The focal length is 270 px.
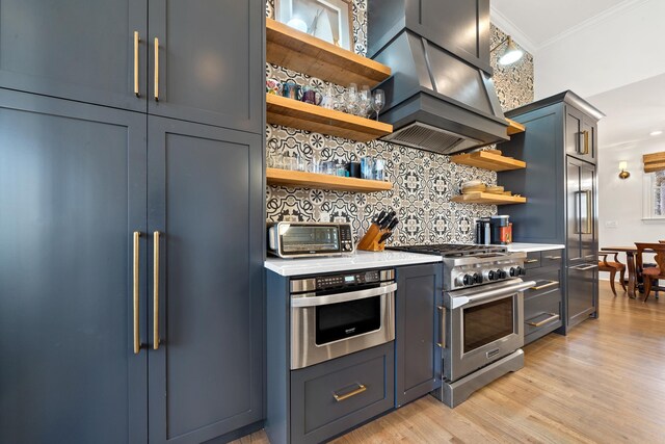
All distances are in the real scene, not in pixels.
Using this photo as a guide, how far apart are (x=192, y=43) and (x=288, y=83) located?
2.10 ft

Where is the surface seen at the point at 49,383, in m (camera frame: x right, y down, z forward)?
(-1.07, 0.61, 1.02)

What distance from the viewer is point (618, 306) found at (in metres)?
3.82

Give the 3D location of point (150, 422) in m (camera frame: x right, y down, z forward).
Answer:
(-0.80, 0.88, 1.18)

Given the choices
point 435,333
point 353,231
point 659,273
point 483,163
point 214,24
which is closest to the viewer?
point 214,24

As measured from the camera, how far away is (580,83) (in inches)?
139

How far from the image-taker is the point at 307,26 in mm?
1957

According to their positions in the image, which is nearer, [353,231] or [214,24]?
[214,24]

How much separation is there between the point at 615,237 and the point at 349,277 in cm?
757

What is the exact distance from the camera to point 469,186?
2.88 metres

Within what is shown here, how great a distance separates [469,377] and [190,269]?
1835 mm

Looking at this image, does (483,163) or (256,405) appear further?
(483,163)

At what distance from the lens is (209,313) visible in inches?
51.4

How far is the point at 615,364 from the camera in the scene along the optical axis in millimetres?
2152

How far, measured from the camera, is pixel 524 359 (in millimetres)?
2271

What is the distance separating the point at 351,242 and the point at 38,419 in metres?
1.55

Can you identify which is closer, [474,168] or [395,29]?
[395,29]

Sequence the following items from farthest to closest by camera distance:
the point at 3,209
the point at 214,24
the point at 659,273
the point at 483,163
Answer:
the point at 659,273, the point at 483,163, the point at 214,24, the point at 3,209

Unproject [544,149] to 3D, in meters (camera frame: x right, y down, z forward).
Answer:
(2.40, -0.82, 3.02)

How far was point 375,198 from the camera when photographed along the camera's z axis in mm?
2383

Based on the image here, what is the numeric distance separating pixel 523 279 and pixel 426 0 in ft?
8.07

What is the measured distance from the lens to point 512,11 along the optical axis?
3311 millimetres

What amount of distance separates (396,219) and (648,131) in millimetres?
6236
